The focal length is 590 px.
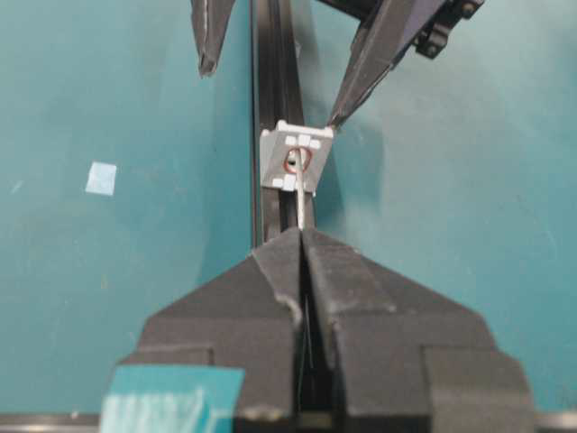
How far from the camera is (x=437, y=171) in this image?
0.994 ft

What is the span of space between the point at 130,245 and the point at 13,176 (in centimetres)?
5.7

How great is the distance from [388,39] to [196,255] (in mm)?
112

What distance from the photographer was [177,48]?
12.61 inches

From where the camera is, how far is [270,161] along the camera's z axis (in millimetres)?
201

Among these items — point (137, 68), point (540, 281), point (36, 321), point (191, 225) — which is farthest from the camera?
point (137, 68)

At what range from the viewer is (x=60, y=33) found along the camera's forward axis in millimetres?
304

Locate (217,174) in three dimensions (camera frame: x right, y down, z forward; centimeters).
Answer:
(-3.0, -2.3, 26.2)

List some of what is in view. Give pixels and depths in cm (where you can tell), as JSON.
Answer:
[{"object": "pale wire", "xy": [299, 207]}, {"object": "small pale square sticker", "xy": [101, 179], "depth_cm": 24.4}, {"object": "silver-white block", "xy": [297, 161], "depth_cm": 19.8}]

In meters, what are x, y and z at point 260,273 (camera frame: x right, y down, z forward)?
(-0.005, 0.009, 0.109)

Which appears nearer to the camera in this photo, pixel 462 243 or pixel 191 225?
pixel 191 225

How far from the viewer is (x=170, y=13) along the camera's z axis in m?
0.34

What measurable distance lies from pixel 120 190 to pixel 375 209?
0.11m

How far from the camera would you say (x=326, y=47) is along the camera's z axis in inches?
14.19

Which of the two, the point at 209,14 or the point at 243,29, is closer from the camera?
the point at 209,14

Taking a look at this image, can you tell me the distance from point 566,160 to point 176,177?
0.751ft

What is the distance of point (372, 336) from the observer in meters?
0.08

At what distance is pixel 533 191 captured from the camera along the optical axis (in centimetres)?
31.2
